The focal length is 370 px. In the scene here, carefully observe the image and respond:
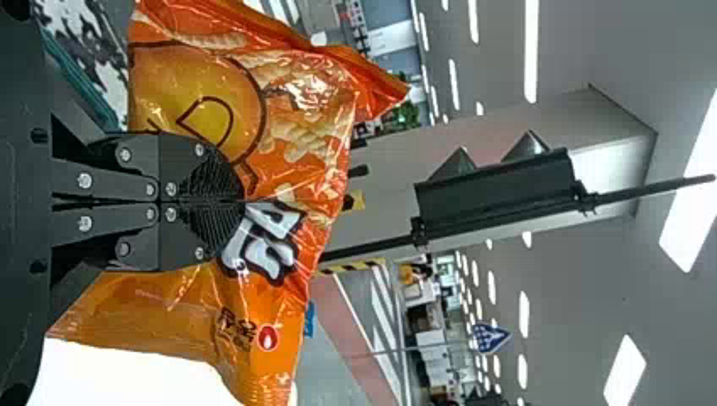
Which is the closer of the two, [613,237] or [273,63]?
[273,63]

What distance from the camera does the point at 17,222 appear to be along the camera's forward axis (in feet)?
0.369

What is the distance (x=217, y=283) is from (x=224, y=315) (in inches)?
0.87

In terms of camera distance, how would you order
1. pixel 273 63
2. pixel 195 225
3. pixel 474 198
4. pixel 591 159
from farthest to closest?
pixel 591 159 > pixel 474 198 > pixel 273 63 > pixel 195 225

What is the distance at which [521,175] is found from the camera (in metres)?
1.787

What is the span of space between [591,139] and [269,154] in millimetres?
2816

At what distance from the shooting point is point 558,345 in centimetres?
534.8

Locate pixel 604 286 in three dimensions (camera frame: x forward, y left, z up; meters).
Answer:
(3.586, -2.425, -0.845)

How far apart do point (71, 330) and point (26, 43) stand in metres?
0.184

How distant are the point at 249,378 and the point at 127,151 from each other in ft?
0.538

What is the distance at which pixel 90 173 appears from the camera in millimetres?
144

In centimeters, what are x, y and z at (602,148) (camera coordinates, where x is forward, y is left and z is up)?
(242.9, -163.0, 35.6)

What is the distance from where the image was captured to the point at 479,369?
9731 mm

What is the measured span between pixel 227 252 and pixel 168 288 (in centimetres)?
4.7

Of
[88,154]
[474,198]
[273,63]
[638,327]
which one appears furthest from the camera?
[638,327]

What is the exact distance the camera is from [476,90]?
690.7 centimetres

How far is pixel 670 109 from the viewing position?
2220mm

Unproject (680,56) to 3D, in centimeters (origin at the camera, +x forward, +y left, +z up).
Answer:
(207.5, -183.6, 82.6)

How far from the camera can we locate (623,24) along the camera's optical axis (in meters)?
2.508

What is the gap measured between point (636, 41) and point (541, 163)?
4.717ft

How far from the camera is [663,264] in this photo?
2.623 meters

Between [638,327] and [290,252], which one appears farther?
[638,327]
